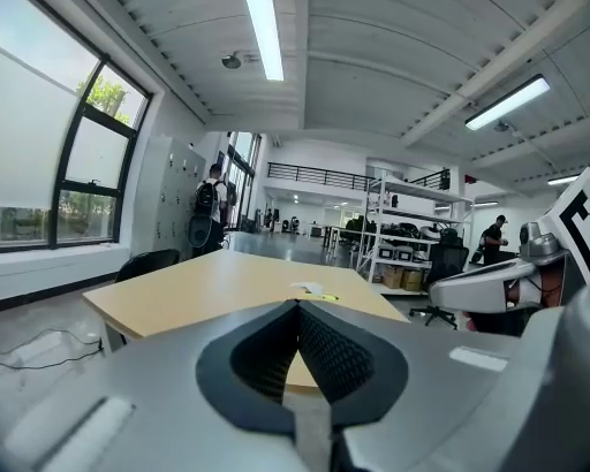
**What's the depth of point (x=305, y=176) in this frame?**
4850 mm

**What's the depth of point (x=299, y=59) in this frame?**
1196 mm

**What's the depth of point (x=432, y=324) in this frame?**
1670 mm

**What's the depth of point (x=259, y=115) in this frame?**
2583 mm

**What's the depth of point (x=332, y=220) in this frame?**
5264 mm

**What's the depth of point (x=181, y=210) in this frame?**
2143 mm

